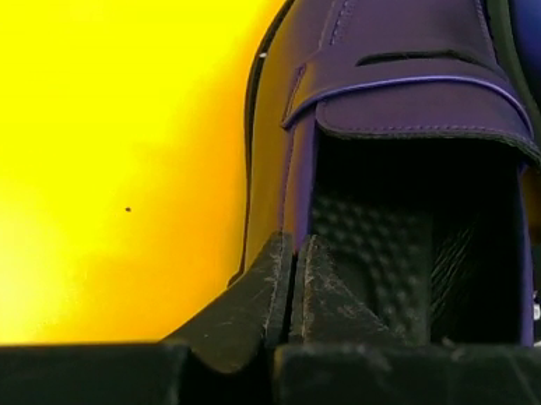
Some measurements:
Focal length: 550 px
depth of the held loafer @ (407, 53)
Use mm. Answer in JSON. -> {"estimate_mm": 192}
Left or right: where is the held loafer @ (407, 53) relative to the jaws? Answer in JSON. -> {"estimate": "right"}
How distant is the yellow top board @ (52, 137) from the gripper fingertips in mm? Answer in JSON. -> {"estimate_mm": 115}
